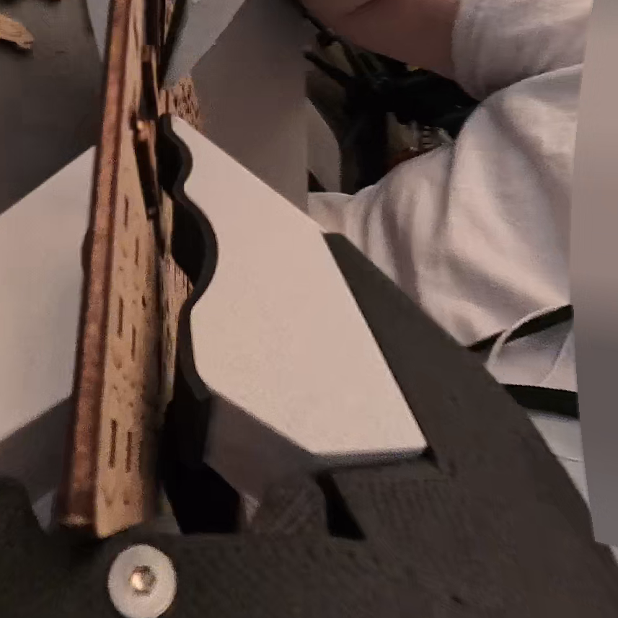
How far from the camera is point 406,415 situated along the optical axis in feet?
0.25

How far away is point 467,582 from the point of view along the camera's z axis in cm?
6.6

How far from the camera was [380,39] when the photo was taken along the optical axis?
1.361 ft

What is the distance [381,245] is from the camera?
425 mm

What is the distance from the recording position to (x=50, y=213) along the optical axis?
92 mm

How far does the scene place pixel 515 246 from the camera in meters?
0.37

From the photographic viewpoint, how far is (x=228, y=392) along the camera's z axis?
0.07m
